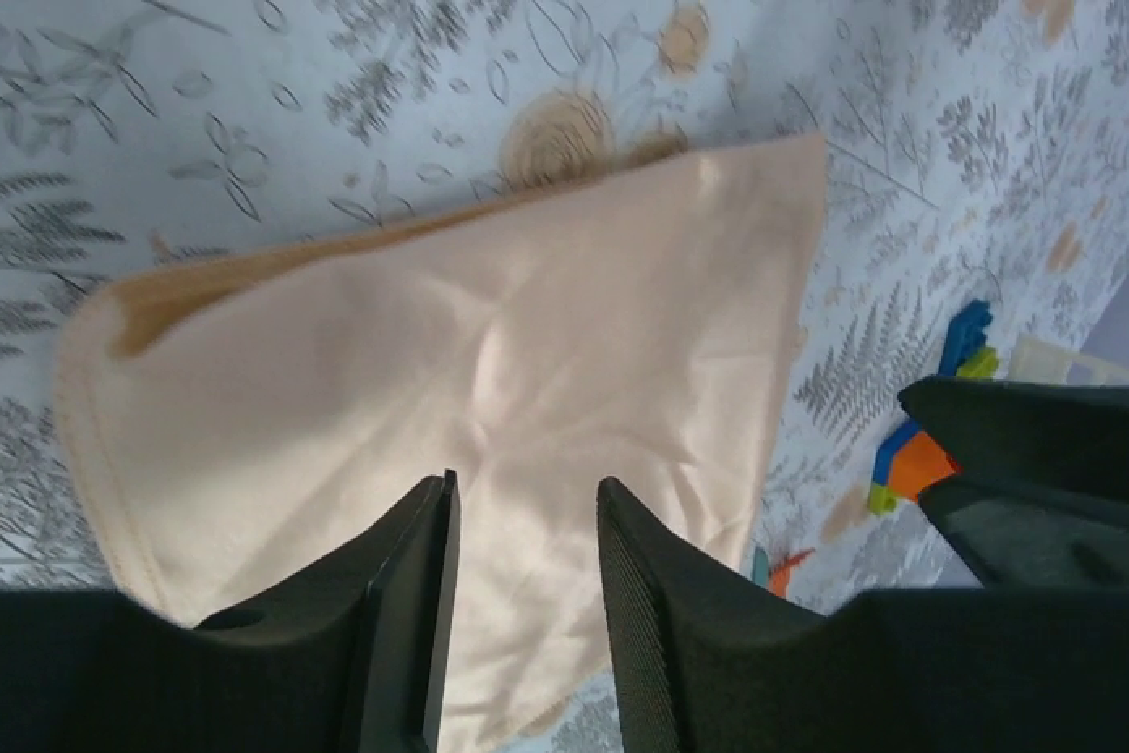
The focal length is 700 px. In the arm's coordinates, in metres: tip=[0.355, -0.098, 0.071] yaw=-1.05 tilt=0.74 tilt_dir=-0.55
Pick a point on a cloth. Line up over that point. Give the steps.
Cloth: at (491, 357)
Spot straight below the gripper: (406, 390)
Gap right in the image ≈ 0.029 m
Gap up in the image ≈ 0.000 m
Image right, in the arm's axes = (cos(yaw), sin(yaw)) = (cos(-1.05), sin(-1.05)) = (0.498, -0.867)
Image up, in the arm's axes = (-sin(yaw), cos(yaw)) = (0.867, 0.498)
Move = gap right × image right + gap up × image up = 0.029 × (0.498, -0.867) + 0.000 × (0.867, 0.498) = (0.014, -0.025) m
Target = tip + move = (0.355, -0.098) + (0.014, -0.025) = (0.369, -0.123) m
Length of the move = √(0.014² + (-0.025)²) = 0.029 m
Already lined up (within 0.02 m)? 0.029 ≥ 0.02, so no
